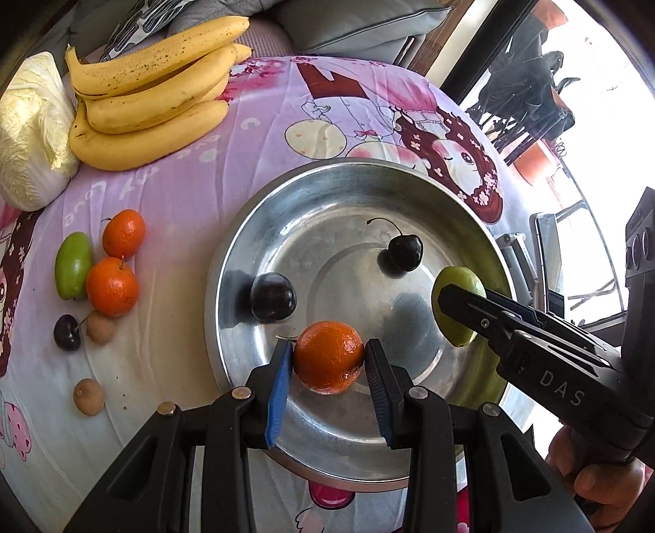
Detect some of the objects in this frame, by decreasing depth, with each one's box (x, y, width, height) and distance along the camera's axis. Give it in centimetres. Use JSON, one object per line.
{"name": "yellow banana", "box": [201, 75, 28, 27], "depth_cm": 18.8}
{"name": "round metal tray", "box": [205, 159, 320, 333], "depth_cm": 18.0}
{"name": "dark cherry", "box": [366, 217, 57, 55], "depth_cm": 17.5}
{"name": "dark cherry", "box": [250, 273, 47, 48], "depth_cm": 14.2}

